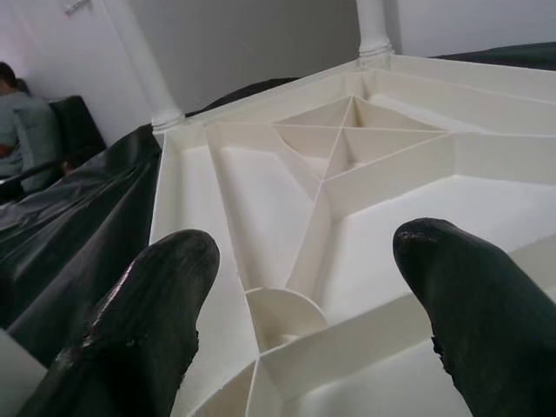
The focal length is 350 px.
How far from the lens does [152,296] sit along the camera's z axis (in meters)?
0.066

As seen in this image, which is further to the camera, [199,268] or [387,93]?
[387,93]

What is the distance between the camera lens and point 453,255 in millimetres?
77

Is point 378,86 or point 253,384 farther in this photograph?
point 378,86

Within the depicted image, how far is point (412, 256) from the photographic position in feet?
0.310

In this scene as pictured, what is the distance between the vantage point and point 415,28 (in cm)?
49.7

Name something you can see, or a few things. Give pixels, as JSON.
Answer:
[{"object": "corner socket", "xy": [278, 316]}]

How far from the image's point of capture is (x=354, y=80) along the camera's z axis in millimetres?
476

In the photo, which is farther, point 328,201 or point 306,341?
point 328,201

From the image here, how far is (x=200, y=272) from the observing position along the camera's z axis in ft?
0.288

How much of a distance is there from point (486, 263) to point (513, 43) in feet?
1.556

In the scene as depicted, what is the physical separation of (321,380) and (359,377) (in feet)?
0.048

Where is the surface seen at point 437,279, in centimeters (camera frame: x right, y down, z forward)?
(3.7, 1.7, 8.2)

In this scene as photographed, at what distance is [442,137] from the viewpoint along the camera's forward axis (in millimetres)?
231

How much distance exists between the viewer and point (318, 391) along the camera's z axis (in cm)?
13.9

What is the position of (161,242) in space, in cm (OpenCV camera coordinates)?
(-2.9, 0.9, 8.7)

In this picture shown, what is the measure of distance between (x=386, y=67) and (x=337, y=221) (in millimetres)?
342
